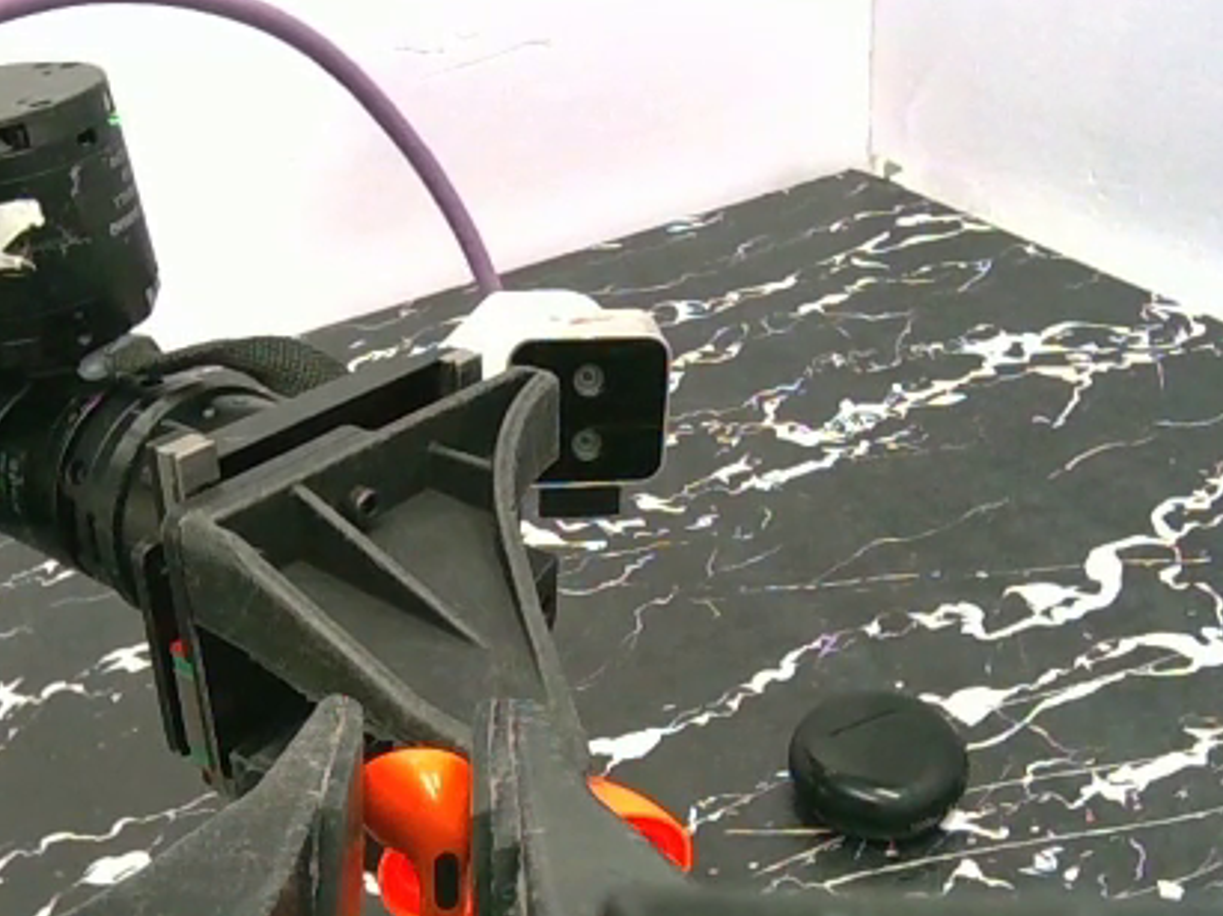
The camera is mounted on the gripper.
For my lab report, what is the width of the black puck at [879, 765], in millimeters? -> 48 mm
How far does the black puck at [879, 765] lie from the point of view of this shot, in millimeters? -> 325 mm
